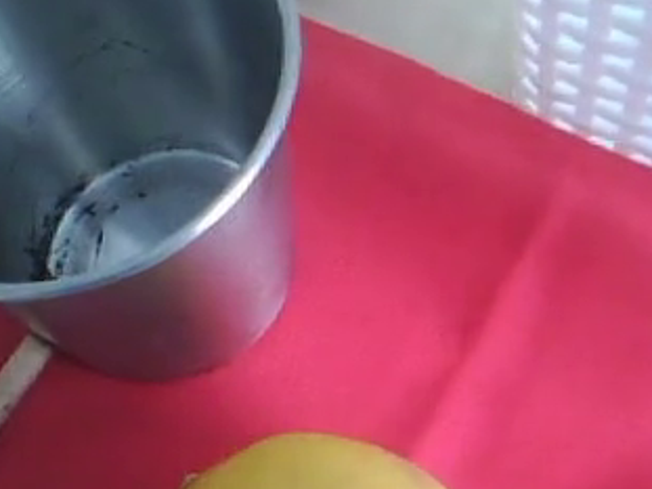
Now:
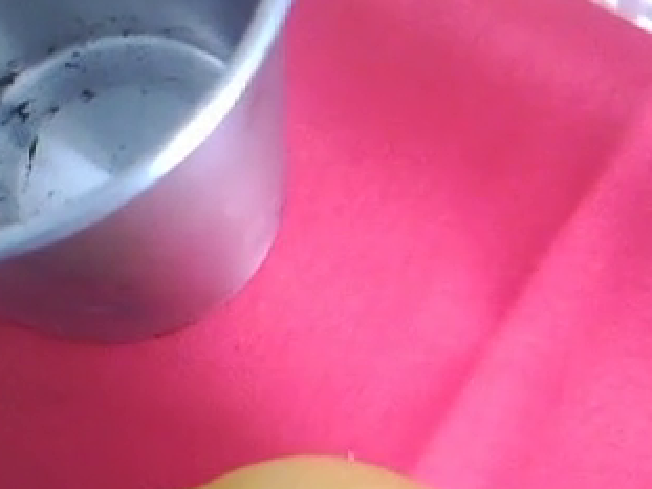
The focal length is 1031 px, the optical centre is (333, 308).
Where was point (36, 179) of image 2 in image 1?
[103, 260]
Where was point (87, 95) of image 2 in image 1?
[140, 196]
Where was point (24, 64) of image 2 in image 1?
[92, 175]
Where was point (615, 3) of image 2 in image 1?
[536, 110]
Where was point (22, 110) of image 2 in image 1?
[90, 209]
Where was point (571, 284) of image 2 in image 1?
[515, 320]
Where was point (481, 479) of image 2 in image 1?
[453, 471]
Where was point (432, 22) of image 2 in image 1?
[401, 130]
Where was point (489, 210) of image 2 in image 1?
[450, 268]
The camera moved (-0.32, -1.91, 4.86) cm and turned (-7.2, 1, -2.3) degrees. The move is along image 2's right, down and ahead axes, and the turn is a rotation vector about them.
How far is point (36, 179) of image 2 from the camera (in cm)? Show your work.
In image 1: (103, 260)
Lens distortion: small
Without the rotation = (103, 260) rotated by (7.2, -1, 2.3) degrees = (85, 118)
Shift in y = 118 − 179 = -61 px
Pixels from centre = 118 − 308 = -190 px
Depth = (focal length × move down − pixels from centre × move ahead) / shift = (1031 × (-1.91) − (-190) × 4.86) / (-61) = (-1969.21 − (-923.4)) / (-61) = -1045.81 / (-61) = 17.1 cm
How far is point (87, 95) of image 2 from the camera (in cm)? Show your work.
In image 1: (140, 196)
Lens distortion: small
Without the rotation = (140, 196) rotated by (7.2, -1, 2.3) degrees = (124, 53)
Shift in y = 53 − 95 = -42 px
Pixels from centre = 53 − 308 = -255 px
Depth = (focal length × move down − pixels from centre × move ahead) / shift = (1031 × (-1.91) − (-255) × 4.86) / (-42) = (-1969.21 − (-1239.3)) / (-42) = -729.91 / (-42) = 17.4 cm
